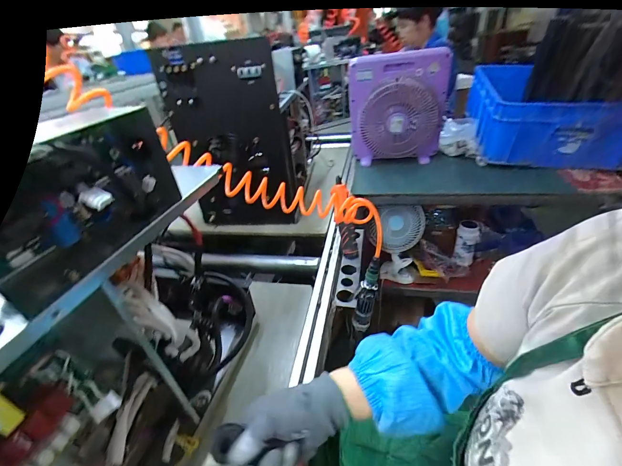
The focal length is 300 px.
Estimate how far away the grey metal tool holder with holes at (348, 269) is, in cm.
75.0
